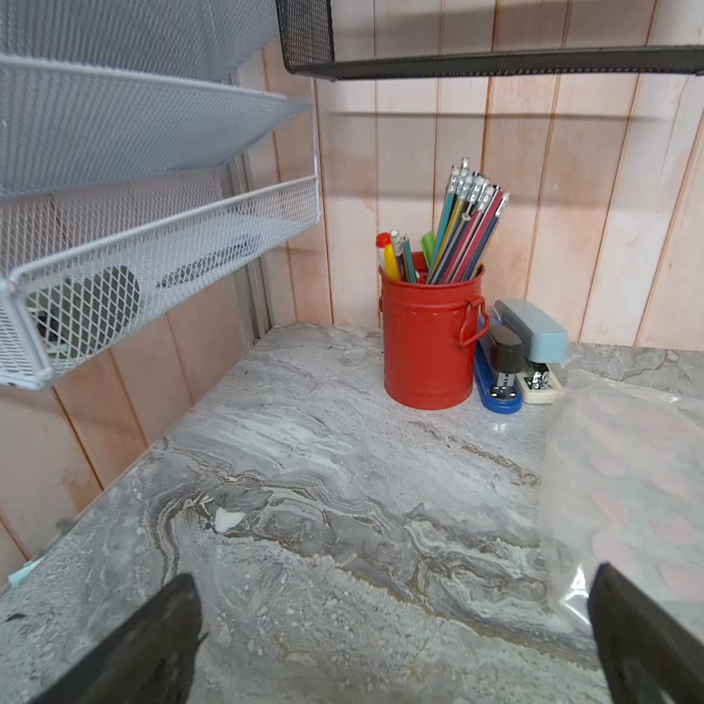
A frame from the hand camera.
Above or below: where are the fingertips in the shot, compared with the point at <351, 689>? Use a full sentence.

The fingertips appear above the point at <351, 689> in the shot.

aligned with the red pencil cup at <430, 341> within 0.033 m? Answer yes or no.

No.

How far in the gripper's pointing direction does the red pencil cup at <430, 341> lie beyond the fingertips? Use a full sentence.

The approach-axis offset between the TCP and the red pencil cup at <430, 341> is 9.4 in.

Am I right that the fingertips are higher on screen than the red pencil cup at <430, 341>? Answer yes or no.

No.

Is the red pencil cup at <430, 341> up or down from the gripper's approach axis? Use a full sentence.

In the end effector's frame, pointing straight at the red pencil cup at <430, 341> requires the gripper to move down.

